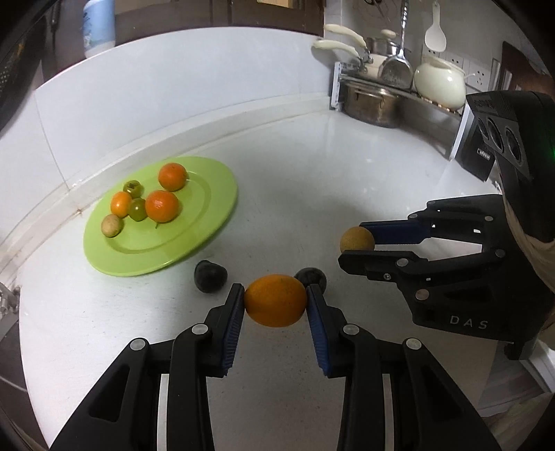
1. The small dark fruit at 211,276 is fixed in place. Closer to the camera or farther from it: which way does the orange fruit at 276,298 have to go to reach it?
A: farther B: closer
A
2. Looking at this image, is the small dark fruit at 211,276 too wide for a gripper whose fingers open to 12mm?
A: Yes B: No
A
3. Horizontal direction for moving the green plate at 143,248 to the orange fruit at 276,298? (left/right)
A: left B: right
B
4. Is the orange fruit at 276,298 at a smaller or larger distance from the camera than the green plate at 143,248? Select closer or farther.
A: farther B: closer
B
